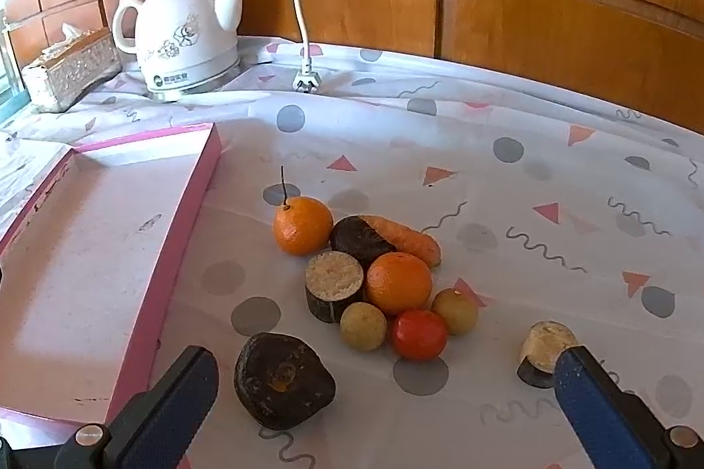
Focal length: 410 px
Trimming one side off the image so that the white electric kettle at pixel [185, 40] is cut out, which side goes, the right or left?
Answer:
Left
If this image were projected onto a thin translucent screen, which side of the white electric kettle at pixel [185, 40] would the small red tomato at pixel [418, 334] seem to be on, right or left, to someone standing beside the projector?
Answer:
Right
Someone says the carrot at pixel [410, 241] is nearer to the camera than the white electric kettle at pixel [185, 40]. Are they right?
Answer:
Yes
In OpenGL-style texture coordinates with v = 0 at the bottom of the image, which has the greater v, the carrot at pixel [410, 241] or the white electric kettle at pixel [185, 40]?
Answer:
The white electric kettle
